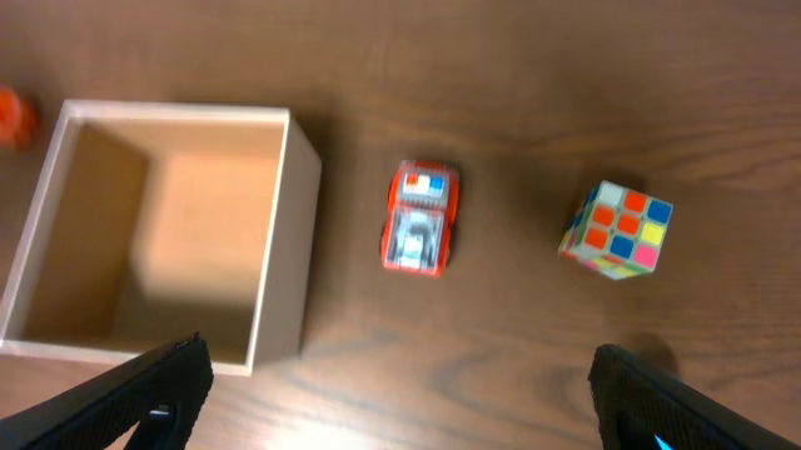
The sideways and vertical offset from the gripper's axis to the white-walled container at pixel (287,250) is 88mm left and 81mm down.
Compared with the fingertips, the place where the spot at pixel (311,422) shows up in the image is lower.
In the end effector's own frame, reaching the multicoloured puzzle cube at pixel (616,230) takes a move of 166mm right, 62mm down and 208mm forward.
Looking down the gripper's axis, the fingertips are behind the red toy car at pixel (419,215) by 213mm.
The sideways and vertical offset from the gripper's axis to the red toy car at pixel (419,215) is 16mm right and 52mm down.
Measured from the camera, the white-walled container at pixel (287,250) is 320mm away.
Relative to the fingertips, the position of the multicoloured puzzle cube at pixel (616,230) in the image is higher.
